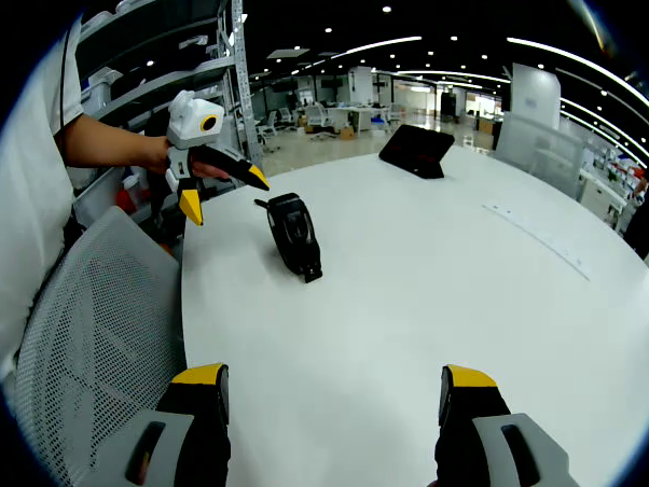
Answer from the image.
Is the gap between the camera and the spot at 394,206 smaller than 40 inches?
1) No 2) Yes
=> 2
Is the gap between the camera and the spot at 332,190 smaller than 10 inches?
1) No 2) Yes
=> 1
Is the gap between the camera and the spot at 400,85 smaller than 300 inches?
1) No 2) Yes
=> 2
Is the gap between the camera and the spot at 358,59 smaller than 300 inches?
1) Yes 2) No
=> 1
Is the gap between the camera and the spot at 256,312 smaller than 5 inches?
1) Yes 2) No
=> 2
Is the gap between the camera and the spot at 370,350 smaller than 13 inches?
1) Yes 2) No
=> 1
